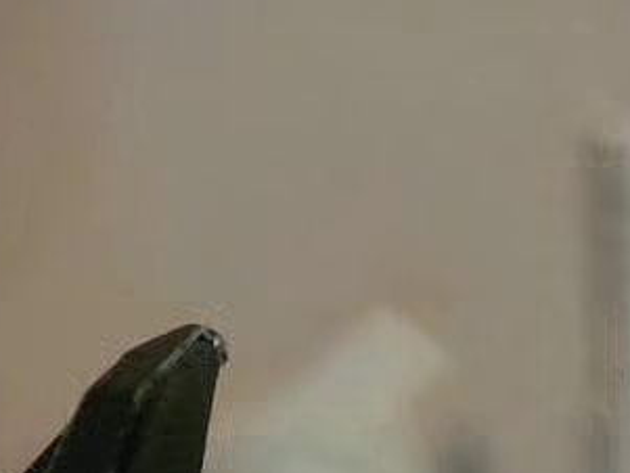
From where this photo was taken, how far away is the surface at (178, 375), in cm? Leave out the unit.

10

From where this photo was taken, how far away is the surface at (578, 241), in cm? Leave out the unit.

21

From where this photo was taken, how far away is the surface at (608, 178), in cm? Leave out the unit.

22

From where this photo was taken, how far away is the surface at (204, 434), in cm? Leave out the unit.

11

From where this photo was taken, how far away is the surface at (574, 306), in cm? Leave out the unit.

21

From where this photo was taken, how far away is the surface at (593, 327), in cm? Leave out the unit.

20

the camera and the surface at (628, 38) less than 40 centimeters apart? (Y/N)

Y.

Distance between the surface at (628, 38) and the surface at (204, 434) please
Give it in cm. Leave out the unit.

19

